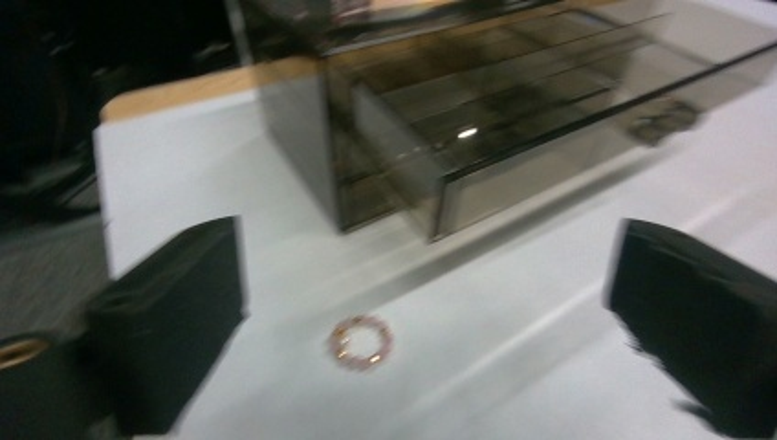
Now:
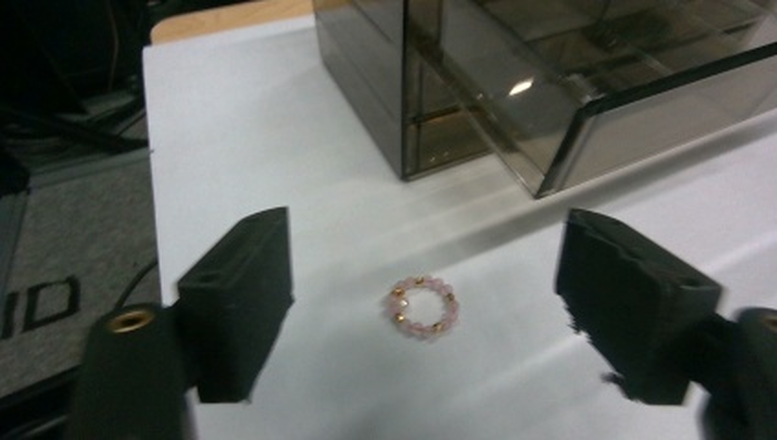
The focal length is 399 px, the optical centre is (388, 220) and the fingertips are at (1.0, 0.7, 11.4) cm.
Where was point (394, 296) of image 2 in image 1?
[335, 335]
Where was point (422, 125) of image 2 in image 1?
[352, 185]
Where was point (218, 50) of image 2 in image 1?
[170, 125]
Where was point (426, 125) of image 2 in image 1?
[355, 185]
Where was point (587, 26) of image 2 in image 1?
[475, 99]
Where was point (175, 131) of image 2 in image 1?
[131, 201]
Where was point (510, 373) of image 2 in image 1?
[441, 389]
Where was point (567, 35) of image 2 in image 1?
[462, 106]
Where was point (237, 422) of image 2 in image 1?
out of view
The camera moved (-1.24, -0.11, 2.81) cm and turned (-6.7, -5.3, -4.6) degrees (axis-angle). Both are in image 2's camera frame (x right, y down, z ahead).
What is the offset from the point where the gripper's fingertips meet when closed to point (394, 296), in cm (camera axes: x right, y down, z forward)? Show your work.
In image 1: (335, 335)
Lens distortion: small
Without the rotation = (335, 335) rotated by (6.7, 5.3, 4.6) degrees = (366, 282)
Parallax in x = 366 − 394 = -28 px
Pixels from centre = 366 − 388 = -22 px
Depth = (focal length × move right − pixels from centre × move ahead) ÷ parallax = (399 × (-1.24) − (-22) × 2.81) ÷ (-28) = (-494.76 − (-61.82)) ÷ (-28) = -432.94 ÷ (-28) = 15.5 cm
Right of the camera = (x − centre x) × depth ÷ focal length = (394 − 388) × 15.5 ÷ 399 = 0.2 cm
Down from the camera = (y − centre y) × depth ÷ focal length = (296 − 220) × 15.5 ÷ 399 = 3.0 cm
Offset = (right, down, depth) − fingertips = (0.2, 3.0, 15.5) − (1.0, 0.7, 11.4) = (-0.8, 2.3, 4.1) cm
Is that point where the fingertips would close? no
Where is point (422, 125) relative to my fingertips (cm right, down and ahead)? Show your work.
In image 1: (352, 185)
Lens distortion: small
Without the rotation = (352, 185) rotated by (6.7, 5.3, 4.6) degrees = (394, 136)
Parallax in x = 394 − 422 = -28 px
Pixels from centre = 394 − 388 = 6 px
Depth = (focal length × move right − pixels from centre × move ahead) ÷ parallax = (399 × (-1.24) − 6 × 2.81) ÷ (-28) = (-494.76 − 16.86) ÷ (-28) = -511.62 ÷ (-28) = 18.3 cm
Right of the camera = (x − centre x) × depth ÷ focal length = (422 − 388) × 18.3 ÷ 399 = 1.6 cm
Down from the camera = (y − centre y) × depth ÷ focal length = (125 − 220) × 18.3 ÷ 399 = -4.4 cm
Offset = (right, down, depth) − fingertips = (1.6, -4.4, 18.3) − (1.0, 0.7, 11.4) = (0.6, -5.1, 6.9) cm
Is that point where the fingertips would close? no
